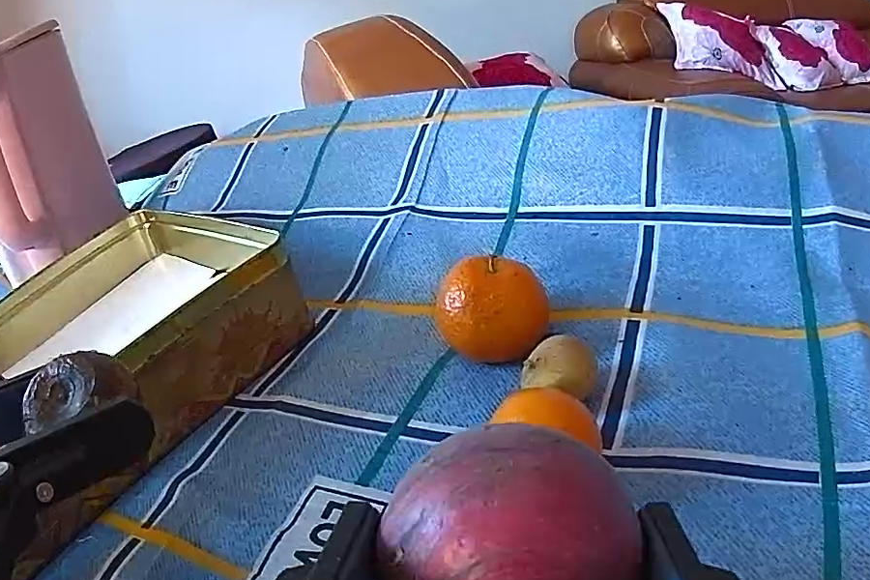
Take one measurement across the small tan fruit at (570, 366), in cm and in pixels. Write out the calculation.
True span ≈ 2.5 cm
Opposite edges: (528, 358), (596, 371)
Span in the image = √((596 - 528)² + (371 - 358)²) = 69 px
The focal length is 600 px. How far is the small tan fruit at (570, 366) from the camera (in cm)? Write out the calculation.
Depth = focal length × true span / span in the image = 600 × 2.5 / 69 = 21.7 cm
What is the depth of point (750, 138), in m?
0.30
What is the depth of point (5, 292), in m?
0.42
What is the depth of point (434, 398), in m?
0.23
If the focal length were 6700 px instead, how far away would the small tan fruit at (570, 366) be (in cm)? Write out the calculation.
Depth = focal length × true span / span in the image = 6700 × 2.5 / 69 = 242.8 cm
